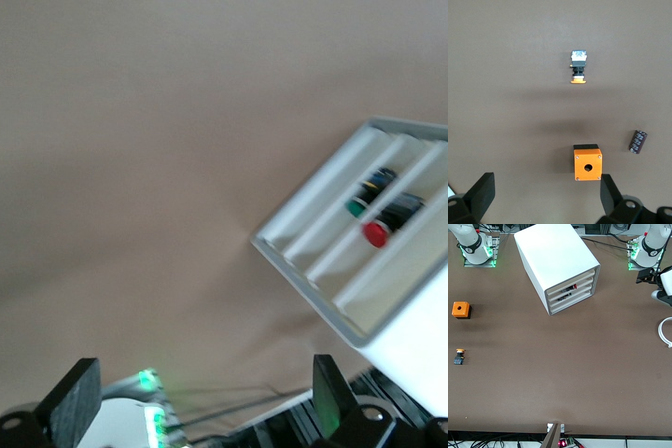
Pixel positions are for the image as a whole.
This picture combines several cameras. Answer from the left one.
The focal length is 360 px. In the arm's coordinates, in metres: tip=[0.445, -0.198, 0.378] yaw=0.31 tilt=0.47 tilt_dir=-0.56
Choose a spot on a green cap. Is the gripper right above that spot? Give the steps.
Green cap: at (366, 197)
Going straight down, the gripper lands at: (135, 162)
Error right in the image ≈ 0.297 m
Error up in the image ≈ -0.052 m
Image right, in the arm's axes = (cos(yaw), sin(yaw)) = (cos(0.31), sin(0.31)) = (0.952, 0.305)
Image up, in the arm's axes = (-sin(yaw), cos(yaw)) = (-0.305, 0.952)
Move = error right × image right + error up × image up = 0.297 × (0.952, 0.305) + (-0.052) × (-0.305, 0.952) = (0.299, 0.041) m
New position = tip + move = (0.445, -0.198) + (0.299, 0.041) = (0.744, -0.157) m
Length of the move = √(0.299² + 0.041²) = 0.302 m
Lined up (within 0.02 m)? 0.302 ≥ 0.02, so no
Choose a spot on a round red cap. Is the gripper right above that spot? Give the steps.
Round red cap: at (378, 233)
Going straight down, the gripper lands at: (135, 162)
Error right in the image ≈ 0.268 m
Error up in the image ≈ -0.072 m
Image right, in the arm's axes = (cos(yaw), sin(yaw)) = (cos(0.31), sin(0.31)) = (0.952, 0.305)
Image up, in the arm's axes = (-sin(yaw), cos(yaw)) = (-0.305, 0.952)
Move = error right × image right + error up × image up = 0.268 × (0.952, 0.305) + (-0.072) × (-0.305, 0.952) = (0.277, 0.013) m
New position = tip + move = (0.445, -0.198) + (0.277, 0.013) = (0.722, -0.185) m
Length of the move = √(0.277² + 0.013²) = 0.277 m
Lined up (within 0.02 m)? 0.277 ≥ 0.02, so no
